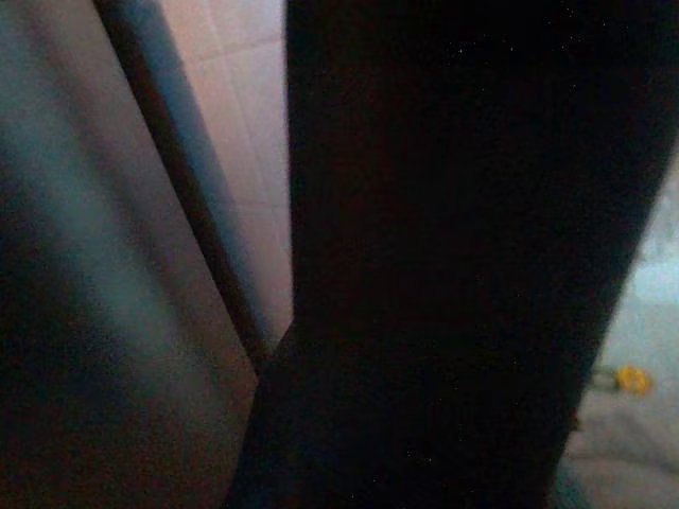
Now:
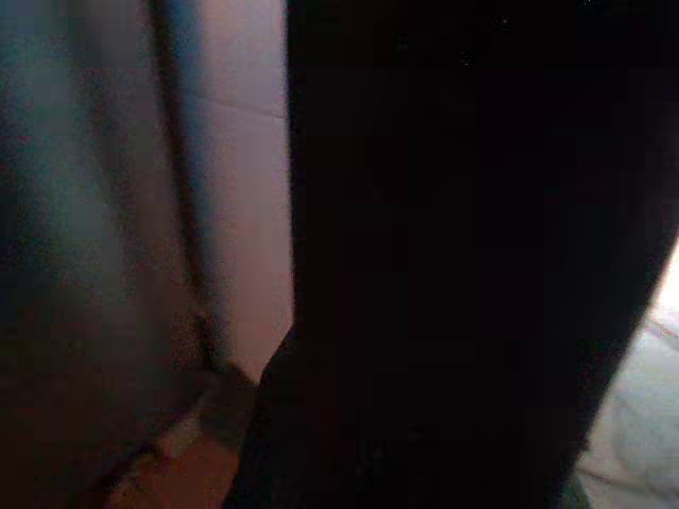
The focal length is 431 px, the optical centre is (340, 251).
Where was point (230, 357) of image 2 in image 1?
hidden
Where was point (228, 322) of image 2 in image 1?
hidden
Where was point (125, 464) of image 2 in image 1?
out of view
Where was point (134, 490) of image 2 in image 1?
out of view
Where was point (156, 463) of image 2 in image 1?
out of view
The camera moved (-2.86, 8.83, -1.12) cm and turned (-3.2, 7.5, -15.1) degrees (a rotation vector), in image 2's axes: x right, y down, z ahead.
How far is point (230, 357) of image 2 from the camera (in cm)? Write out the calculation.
Same point in image 1: hidden, so can't triangulate
Estimated depth ≈ 99.6 cm
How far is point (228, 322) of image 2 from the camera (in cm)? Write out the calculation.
Same point in image 1: hidden, so can't triangulate
Estimated depth ≈ 94.3 cm
